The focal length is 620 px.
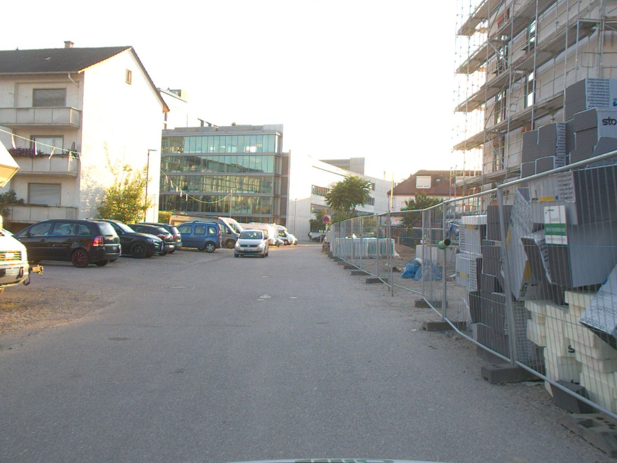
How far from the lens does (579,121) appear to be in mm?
7348

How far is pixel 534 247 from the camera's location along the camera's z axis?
5883 millimetres

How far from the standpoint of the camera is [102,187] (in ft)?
129

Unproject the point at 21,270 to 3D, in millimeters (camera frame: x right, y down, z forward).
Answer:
(-5185, 670, 11278)

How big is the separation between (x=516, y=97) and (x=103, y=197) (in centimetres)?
2584

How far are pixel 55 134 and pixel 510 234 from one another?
120 ft

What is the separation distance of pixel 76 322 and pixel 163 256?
21.6m

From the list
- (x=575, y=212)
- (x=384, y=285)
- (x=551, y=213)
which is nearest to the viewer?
(x=575, y=212)

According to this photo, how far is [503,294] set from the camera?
274 inches

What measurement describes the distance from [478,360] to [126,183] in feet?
123

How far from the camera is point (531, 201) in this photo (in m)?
5.89

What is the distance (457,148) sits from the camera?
1304 inches

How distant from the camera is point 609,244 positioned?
16.5 feet

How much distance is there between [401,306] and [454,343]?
13.6ft

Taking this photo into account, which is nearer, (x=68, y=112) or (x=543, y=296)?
(x=543, y=296)

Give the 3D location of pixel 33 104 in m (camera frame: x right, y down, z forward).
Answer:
(-16.99, -7.47, 38.54)

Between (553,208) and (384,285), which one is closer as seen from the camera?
(553,208)

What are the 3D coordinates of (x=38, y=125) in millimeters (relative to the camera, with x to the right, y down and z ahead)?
(-16028, -6015, 37021)

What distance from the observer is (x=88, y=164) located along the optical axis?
3793 cm

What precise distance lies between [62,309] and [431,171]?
220ft

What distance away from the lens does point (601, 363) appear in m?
5.17

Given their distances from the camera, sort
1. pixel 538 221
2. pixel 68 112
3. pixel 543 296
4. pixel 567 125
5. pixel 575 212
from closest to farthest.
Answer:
pixel 575 212 → pixel 538 221 → pixel 543 296 → pixel 567 125 → pixel 68 112

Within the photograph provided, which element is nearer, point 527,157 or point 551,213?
point 551,213
